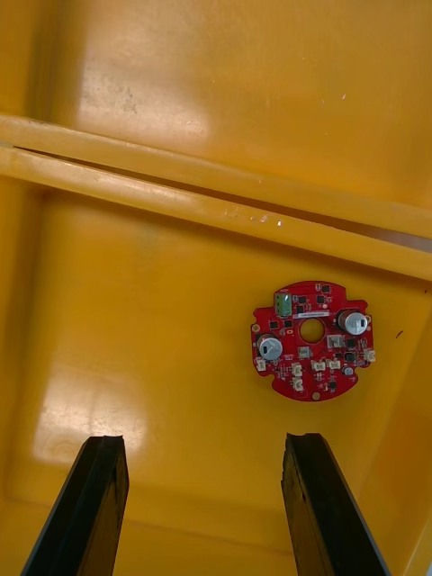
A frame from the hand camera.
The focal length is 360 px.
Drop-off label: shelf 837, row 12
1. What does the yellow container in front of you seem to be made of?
Smooth, glossy plastic
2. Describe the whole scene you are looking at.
You are looking down into a yellow bin, with another yellow bin or compartment beyond its rim. A roundish red circuit board carrying silver, white and green components lies on the bin floor, right of centre. Two dark gripper fingers reach in from the bottom edge, and light reflects off the shiny yellow surfaces.
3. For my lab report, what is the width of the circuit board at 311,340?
Around 8.9 cm.
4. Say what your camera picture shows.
A red circuit board with a hole in the middle lies in a yellow bin, with two dark gripper fingers at the bottom of the view.
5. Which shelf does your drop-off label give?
Shelf 837
